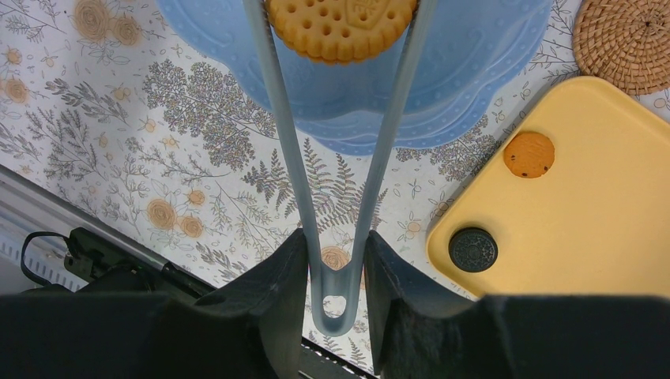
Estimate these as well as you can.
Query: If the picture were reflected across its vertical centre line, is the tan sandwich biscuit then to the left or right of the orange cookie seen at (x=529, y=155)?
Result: right
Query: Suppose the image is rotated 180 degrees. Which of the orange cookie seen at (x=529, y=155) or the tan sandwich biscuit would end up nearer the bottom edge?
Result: the tan sandwich biscuit
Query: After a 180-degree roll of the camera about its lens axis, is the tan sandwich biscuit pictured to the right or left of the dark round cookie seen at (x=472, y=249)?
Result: right
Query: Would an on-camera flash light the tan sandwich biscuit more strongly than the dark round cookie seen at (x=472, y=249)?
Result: yes
